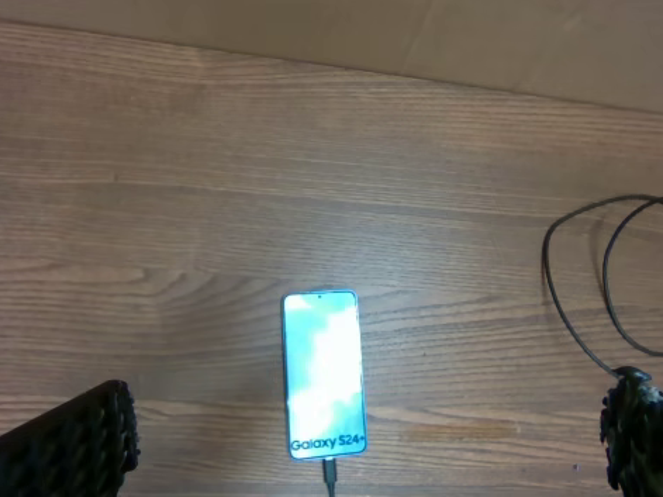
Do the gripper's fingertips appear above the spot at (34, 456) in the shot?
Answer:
yes
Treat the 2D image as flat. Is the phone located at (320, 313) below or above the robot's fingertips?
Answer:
above
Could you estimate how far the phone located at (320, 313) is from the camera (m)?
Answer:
0.464
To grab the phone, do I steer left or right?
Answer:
left
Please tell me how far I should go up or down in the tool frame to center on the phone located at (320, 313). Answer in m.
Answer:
0.194 down
